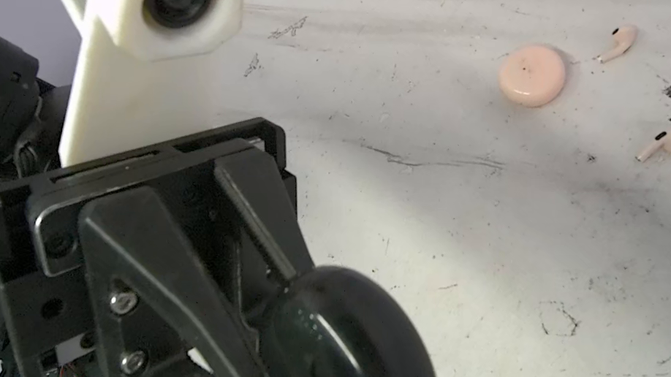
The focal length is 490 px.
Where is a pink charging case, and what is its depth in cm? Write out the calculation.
Position in the image: (531, 75)
Endpoints: (498, 75), (566, 75)
Span in the image = 566 - 498 = 68 px
Physical span: about 5.0 cm
Distance from the camera = focal length * physical span / span in the image = 490 * 5.0 / 68 = 36.0 cm
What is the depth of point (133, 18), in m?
0.12
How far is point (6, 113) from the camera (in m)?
0.19
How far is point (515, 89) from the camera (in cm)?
37.9
